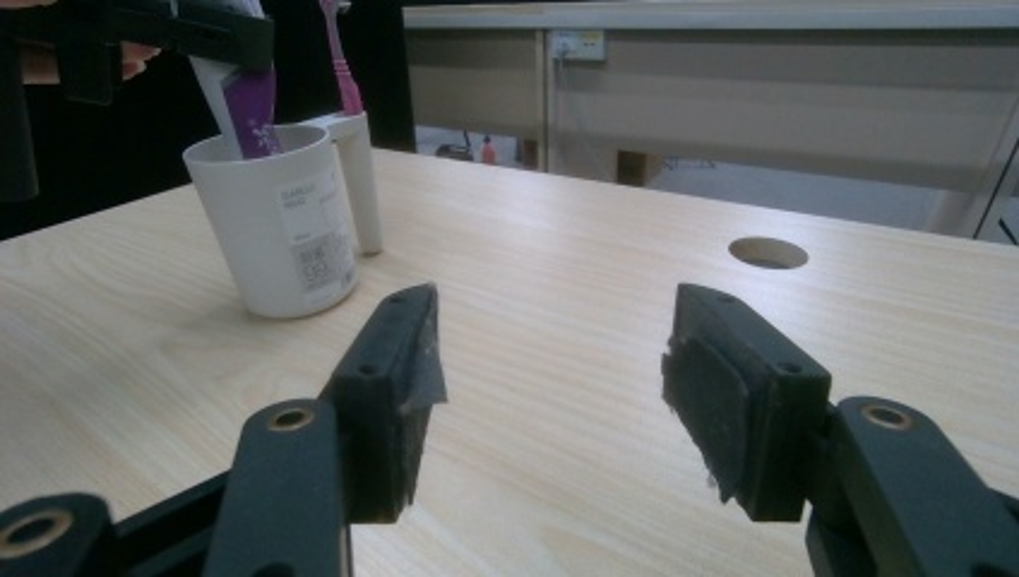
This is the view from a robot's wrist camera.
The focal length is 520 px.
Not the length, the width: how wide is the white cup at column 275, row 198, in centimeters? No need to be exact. 11 cm.
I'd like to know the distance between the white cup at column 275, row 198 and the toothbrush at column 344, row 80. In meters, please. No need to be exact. 0.10 m.
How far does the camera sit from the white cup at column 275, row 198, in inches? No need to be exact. 11 in.
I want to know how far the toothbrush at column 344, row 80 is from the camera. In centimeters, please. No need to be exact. 33 cm.
